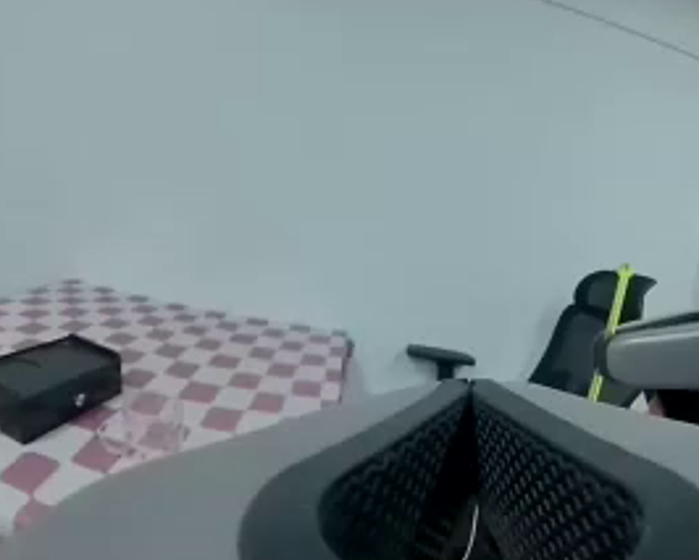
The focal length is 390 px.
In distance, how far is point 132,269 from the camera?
4.641 feet

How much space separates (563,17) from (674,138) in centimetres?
72.8

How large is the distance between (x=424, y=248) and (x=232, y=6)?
1.11m

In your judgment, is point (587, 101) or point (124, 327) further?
point (587, 101)

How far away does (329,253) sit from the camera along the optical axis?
1370mm

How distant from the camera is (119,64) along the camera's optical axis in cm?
129.1

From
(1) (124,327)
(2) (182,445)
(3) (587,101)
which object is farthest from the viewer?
(3) (587,101)

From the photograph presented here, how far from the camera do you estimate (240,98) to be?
4.229ft

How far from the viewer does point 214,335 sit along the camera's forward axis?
3.942 ft

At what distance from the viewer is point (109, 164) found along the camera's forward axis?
4.443ft

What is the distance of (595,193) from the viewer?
1.29 m

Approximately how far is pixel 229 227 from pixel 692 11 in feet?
7.35

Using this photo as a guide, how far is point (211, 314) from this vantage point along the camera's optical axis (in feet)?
4.56

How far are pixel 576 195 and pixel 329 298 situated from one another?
98.2 cm

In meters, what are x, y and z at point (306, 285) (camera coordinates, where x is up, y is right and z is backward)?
(-0.019, -0.146, -1.393)

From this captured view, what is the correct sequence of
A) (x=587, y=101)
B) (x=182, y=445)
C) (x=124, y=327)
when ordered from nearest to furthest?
(x=182, y=445), (x=124, y=327), (x=587, y=101)

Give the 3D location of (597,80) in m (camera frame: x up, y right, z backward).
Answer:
(0.765, 0.952, -1.204)

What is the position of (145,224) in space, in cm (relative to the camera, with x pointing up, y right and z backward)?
(16.4, -71.1, -138.3)

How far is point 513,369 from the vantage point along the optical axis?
143.3 centimetres

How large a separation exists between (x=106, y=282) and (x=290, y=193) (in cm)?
74.8

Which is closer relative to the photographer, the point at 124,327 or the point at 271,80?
the point at 124,327

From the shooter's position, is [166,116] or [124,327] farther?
[166,116]

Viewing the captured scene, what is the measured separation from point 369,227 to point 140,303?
2.625ft
